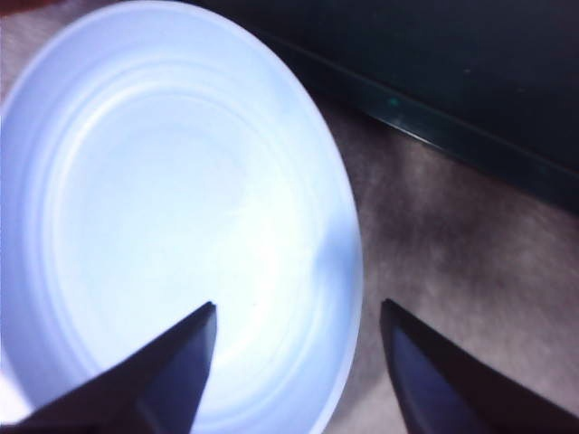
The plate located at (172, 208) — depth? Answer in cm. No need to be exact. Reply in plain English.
In this image, the depth of the plate located at (172, 208) is roughly 18 cm.

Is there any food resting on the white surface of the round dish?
No, there is no food on it.

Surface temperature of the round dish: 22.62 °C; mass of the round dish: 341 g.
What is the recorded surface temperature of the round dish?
The recorded surface temperature of the round dish is 22.62 °C.

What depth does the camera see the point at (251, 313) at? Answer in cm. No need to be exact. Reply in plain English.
In camera coordinates, the point at (251, 313) has a depth of 17 cm.

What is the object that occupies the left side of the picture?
A white plate

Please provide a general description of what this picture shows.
The picture shows an empty, pale round dish on a dull brownish surface, with a dark object along the upper right and two dark gripper fingers at the lower edge.

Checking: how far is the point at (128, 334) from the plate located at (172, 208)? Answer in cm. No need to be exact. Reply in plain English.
A string stretched from the point at (128, 334) to the plate located at (172, 208) would measure 7 cm.

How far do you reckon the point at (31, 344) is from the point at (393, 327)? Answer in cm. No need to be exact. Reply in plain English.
Between the point at (31, 344) and the point at (393, 327), the distance is 18 cm.

